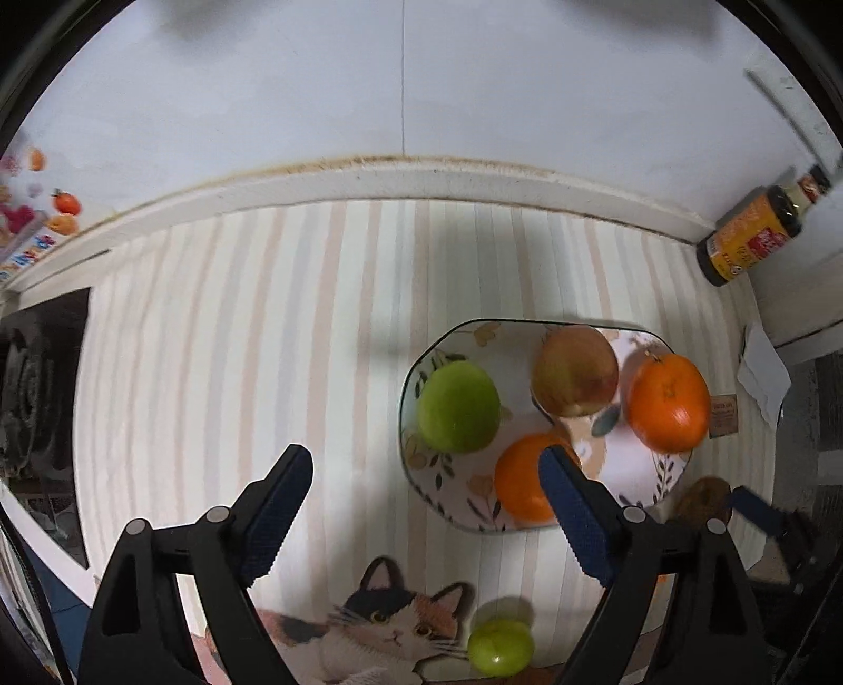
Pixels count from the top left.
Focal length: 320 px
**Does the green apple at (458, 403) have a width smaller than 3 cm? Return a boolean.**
False

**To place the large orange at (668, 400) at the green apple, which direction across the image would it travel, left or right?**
Left

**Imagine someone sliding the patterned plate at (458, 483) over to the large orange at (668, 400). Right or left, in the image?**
Right

